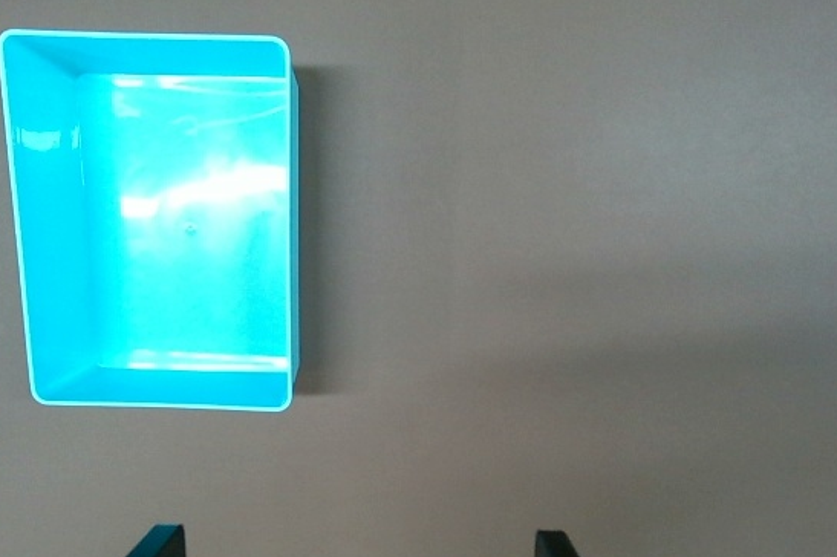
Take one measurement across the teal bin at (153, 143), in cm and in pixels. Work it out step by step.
Real size ≈ 32.4 cm
Edge pixels: (148, 35), (150, 405)
Size in the image = √((150 - 148)² + (405 - 35)²) = 370 px
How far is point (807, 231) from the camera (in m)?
0.61
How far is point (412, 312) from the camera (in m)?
0.63
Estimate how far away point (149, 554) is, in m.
0.13
